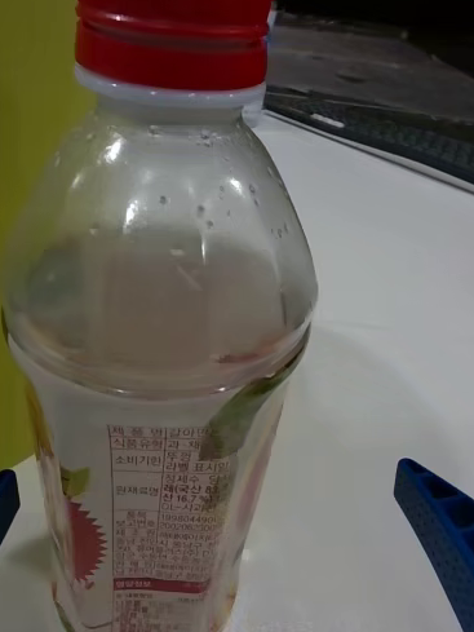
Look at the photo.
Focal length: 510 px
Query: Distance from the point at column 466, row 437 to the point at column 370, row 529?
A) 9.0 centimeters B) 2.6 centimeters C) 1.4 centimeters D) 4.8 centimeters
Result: A)
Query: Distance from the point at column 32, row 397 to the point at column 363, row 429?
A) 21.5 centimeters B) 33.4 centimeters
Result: A)
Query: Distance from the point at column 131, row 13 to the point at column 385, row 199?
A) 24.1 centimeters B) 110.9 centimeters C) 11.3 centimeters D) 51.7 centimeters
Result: D)
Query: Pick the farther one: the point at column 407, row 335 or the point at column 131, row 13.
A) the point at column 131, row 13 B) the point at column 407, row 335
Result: B)
